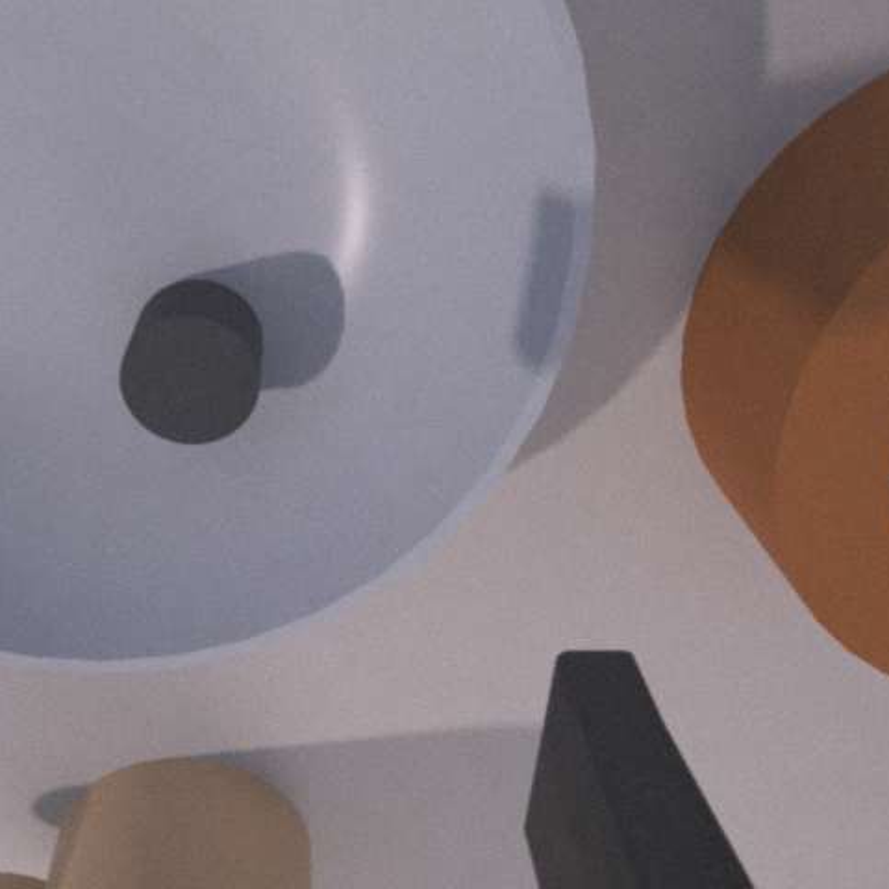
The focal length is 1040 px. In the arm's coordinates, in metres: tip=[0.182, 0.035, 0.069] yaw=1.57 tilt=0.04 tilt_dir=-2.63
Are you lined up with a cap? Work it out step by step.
Cap: pixel (193, 363)
Spot straight below the gripper: (258, 371)
Offset right in the image ≈ -0.012 m
Offset up in the image ≈ 0.001 m
Image right, in the arm's axes = (cos(yaw), sin(yaw)) = (cos(1.57), sin(1.57)) = (0.001, 1.000)
Image up, in the arm's axes = (-sin(yaw), cos(yaw)) = (-1.000, 0.001)
Move = offset right * image right + offset up * image up = -0.012 * (0.001, 1.000) + 0.001 * (-1.000, 0.001) = (-0.001, -0.012) m
Target = tip + move = (0.182, 0.035) + (-0.001, -0.012) = (0.181, 0.023) m
Length of the move = sqrt((-0.001)^2 + (-0.012)^2) = 0.012 m
Lined up (within 0.02 m)? 0.012 < 0.02, so yes
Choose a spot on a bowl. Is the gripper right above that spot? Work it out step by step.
Bowl: pixel (25, 256)
Spot straight below the gripper: (258, 371)
Offset right in the image ≈ -0.046 m
Offset up in the image ≈ 0.013 m
Image right, in the arm's axes = (cos(yaw), sin(yaw)) = (cos(1.57), sin(1.57)) = (0.001, 1.000)
Image up, in the arm's axes = (-sin(yaw), cos(yaw)) = (-1.000, 0.001)
Move = offset right * image right + offset up * image up = -0.046 * (0.001, 1.000) + 0.013 * (-1.000, 0.001) = (-0.013, -0.046) m
Target = tip + move = (0.182, 0.035) + (-0.013, -0.046) = (0.169, -0.011) m
Length of the move = sqrt((-0.013)^2 + (-0.046)^2) = 0.048 m
Lined up (within 0.02 m)? 0.048 >= 0.02, so no
